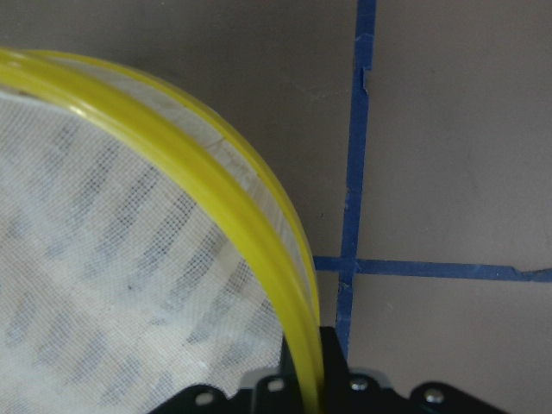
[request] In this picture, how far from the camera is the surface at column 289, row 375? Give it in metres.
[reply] 0.120
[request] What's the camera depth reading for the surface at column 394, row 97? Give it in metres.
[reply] 0.226
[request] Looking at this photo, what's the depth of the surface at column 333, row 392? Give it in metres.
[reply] 0.113
